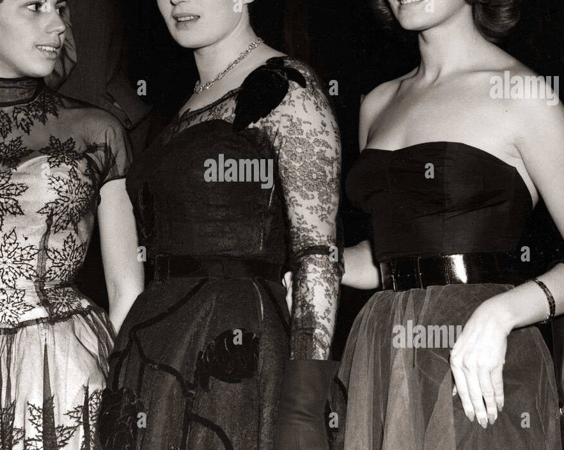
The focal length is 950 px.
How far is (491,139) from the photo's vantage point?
81.1 inches

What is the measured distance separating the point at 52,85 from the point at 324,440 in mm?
1322

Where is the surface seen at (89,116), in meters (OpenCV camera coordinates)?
(-0.48, -0.27, 2.33)

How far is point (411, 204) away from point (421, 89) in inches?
11.9

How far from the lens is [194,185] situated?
2.07 meters

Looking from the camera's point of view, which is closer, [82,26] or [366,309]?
[366,309]

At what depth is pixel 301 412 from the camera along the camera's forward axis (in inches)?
77.5

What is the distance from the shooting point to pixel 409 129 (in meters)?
2.15

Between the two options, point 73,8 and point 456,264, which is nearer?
point 456,264

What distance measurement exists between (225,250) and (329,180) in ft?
0.89

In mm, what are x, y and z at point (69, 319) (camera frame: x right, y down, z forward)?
(-496, 222, 2203)

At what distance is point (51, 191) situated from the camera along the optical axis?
2211 millimetres

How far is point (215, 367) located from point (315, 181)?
451mm

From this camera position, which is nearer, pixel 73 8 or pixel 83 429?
pixel 83 429

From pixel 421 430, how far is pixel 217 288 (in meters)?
0.53

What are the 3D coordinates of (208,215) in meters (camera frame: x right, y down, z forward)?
(-0.16, -0.02, 2.06)

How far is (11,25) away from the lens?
7.54 ft

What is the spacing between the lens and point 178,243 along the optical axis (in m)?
2.09

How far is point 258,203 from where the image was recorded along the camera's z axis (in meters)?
2.05

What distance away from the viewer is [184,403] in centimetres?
202

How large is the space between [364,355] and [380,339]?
5cm
